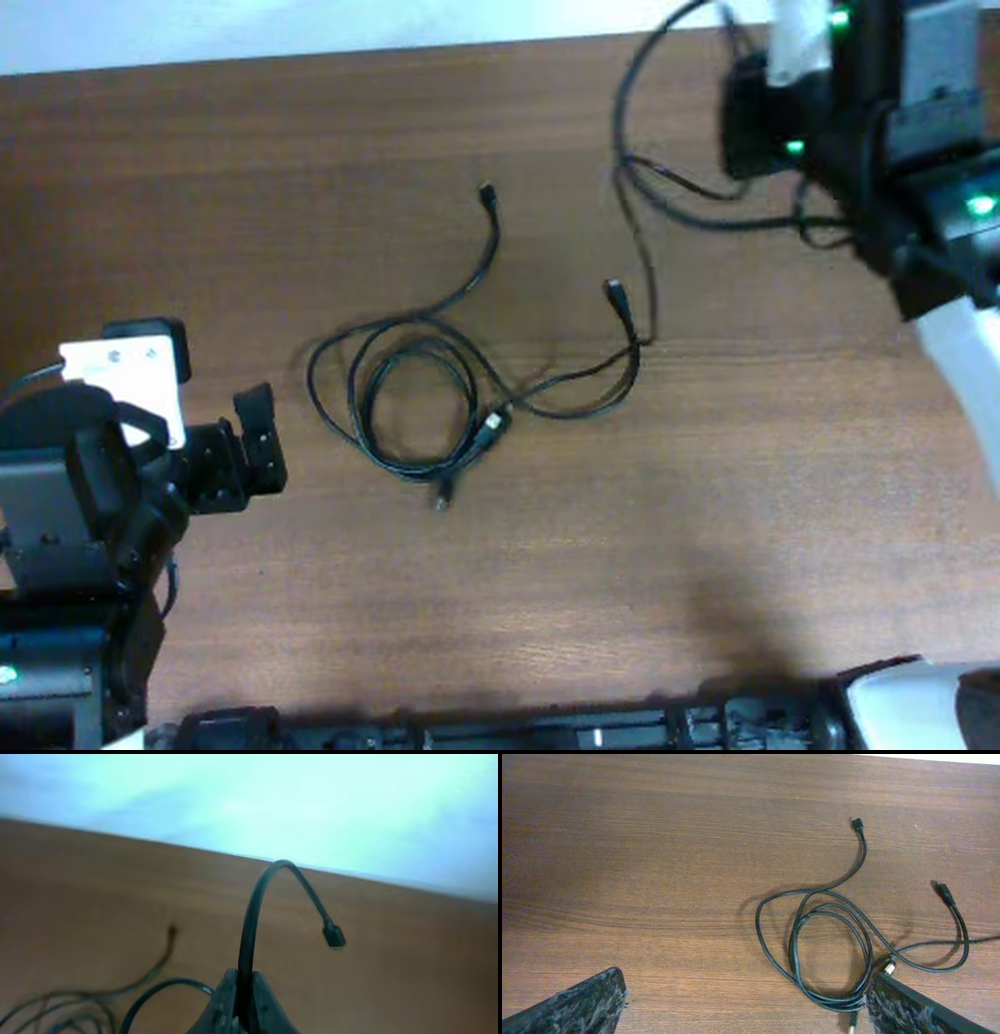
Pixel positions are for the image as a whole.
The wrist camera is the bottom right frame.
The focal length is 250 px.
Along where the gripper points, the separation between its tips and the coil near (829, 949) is 22.9 centimeters.
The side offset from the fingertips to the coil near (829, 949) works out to 11.5 centimeters to the right.
